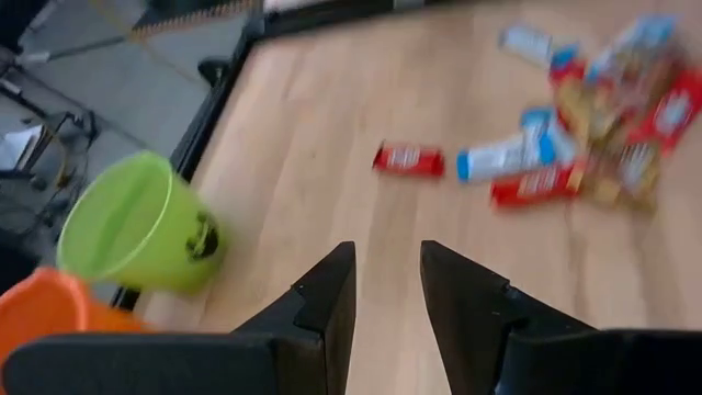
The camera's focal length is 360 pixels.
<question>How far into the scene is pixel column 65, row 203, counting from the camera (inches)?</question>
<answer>86.7 in.</answer>
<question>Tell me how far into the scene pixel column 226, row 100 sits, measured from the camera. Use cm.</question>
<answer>60.9 cm.</answer>
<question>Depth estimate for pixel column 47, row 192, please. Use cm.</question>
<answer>232.8 cm.</answer>
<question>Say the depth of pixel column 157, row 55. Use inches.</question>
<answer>110.0 in.</answer>
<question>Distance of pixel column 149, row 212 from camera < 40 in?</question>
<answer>Yes.</answer>
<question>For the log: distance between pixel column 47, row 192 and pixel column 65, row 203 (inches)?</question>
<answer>10.4 in.</answer>
